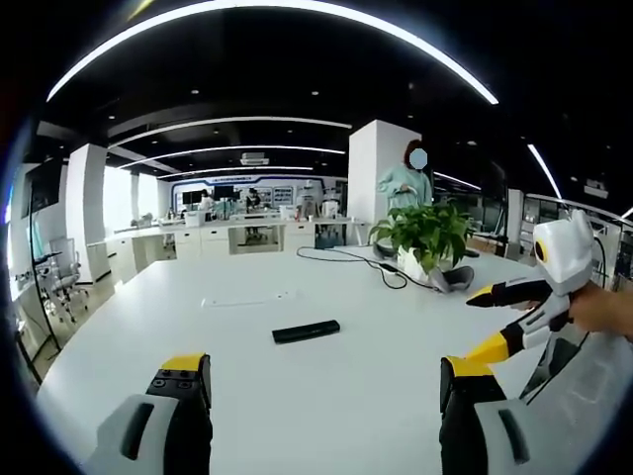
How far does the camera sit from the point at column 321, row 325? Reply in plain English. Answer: Looks like 0.456 metres.
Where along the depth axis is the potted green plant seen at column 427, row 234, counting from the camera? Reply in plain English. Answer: Estimated at 0.661 metres.
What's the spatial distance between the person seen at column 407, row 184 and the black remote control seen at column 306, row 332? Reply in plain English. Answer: approx 1.561 metres
